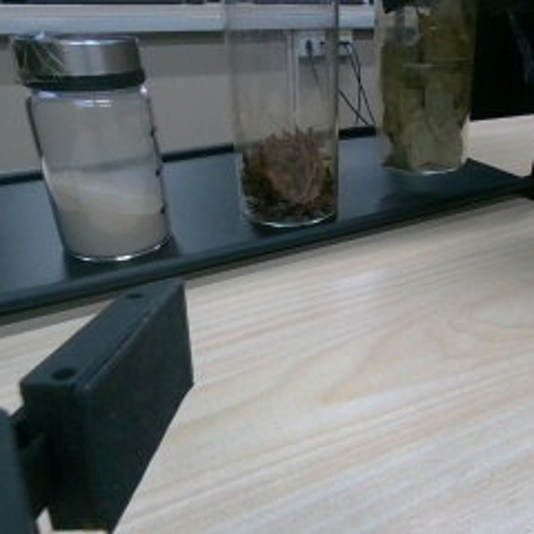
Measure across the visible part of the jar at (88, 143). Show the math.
Physical size ≈ 5.4 cm
Edge pixels: (41, 155), (154, 129)
Apparent size = √((154 − 41)² + (155 − 129)²) = 116 px
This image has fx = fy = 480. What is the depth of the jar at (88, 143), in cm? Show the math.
Depth = focal length × physical size ÷ apparent size = 480 × 5.4 ÷ 116 = 22.3 cm
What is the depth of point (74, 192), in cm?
23.6
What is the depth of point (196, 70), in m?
1.494
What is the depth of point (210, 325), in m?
0.222
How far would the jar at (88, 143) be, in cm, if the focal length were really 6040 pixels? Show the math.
Depth = focal length × physical size ÷ apparent size = 6040 × 5.4 ÷ 116 = 281.2 cm
